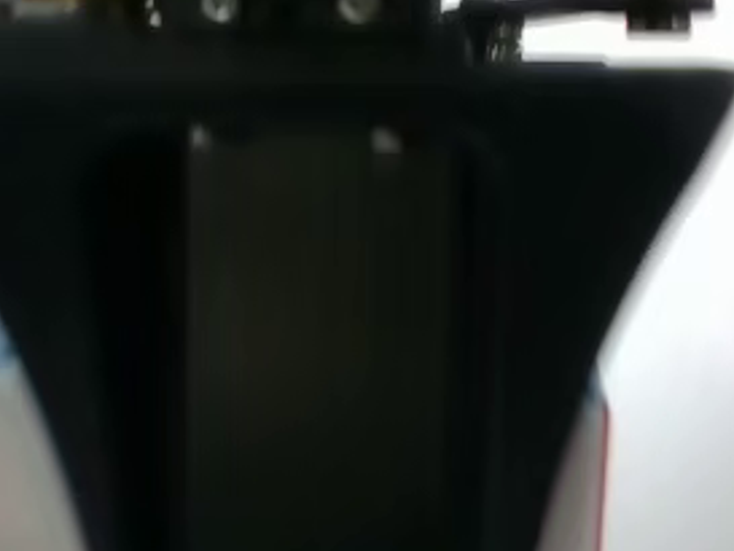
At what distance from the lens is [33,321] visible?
14.7cm

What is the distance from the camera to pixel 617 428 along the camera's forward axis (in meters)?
0.411

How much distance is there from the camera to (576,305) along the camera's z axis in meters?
0.145

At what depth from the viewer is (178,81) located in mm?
139

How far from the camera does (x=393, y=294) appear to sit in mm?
147
